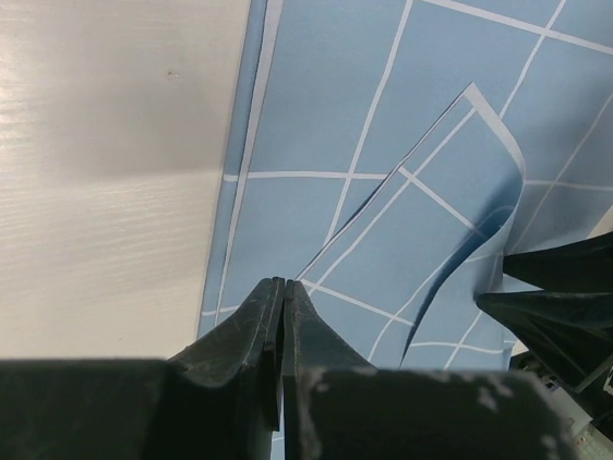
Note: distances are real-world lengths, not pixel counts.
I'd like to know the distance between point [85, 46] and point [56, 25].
0.4 in.
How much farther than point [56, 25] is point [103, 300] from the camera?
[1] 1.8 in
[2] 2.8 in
2
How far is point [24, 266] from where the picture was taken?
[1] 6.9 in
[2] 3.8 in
1
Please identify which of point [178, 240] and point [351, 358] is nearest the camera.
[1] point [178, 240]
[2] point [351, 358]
2
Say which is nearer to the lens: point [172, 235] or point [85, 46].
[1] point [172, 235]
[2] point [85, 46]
2
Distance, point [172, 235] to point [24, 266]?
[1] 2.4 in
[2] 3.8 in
1
